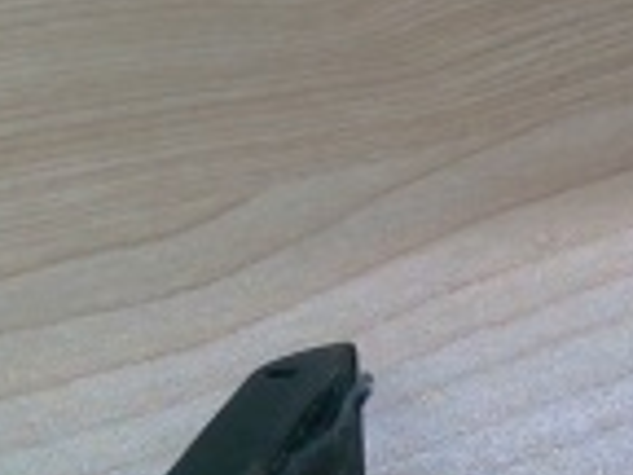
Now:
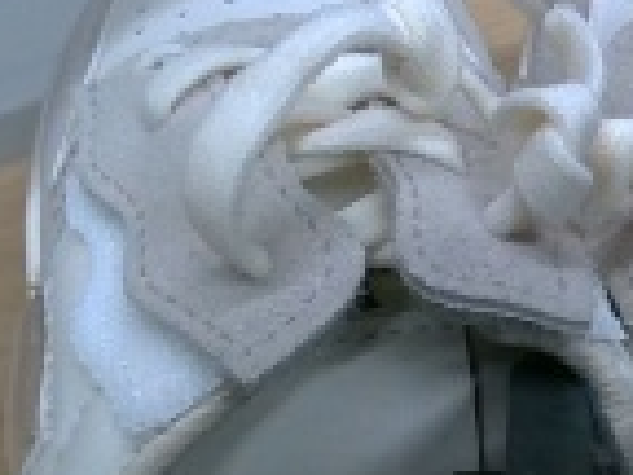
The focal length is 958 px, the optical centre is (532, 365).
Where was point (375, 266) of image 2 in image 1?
out of view
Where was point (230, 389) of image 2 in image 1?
out of view
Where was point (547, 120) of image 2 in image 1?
out of view
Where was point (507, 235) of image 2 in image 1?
out of view
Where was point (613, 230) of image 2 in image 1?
out of view
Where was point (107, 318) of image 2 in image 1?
out of view
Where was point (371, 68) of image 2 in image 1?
out of view
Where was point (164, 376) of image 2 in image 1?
out of view
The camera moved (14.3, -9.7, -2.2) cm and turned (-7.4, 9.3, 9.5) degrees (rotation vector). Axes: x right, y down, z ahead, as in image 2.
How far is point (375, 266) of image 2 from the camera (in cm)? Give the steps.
In image 1: out of view, so can't triangulate
Estimated depth ≈ 9.6 cm
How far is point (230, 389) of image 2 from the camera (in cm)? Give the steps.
In image 1: out of view, so can't triangulate
Estimated depth ≈ 8.6 cm
